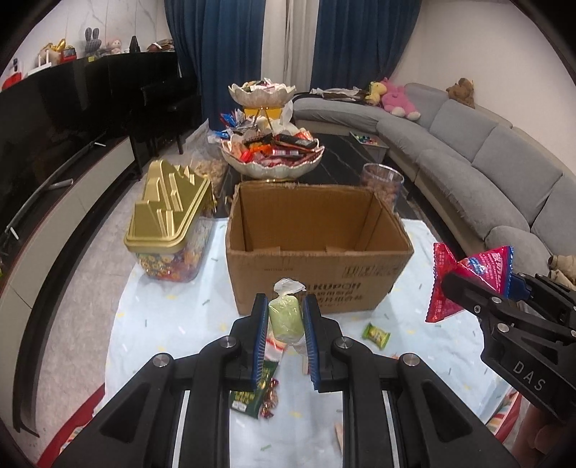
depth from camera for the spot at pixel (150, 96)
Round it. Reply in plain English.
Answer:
114 centimeters, roughly.
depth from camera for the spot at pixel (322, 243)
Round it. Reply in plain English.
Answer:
43 centimeters, roughly.
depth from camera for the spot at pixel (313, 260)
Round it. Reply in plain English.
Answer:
24 centimeters, roughly.
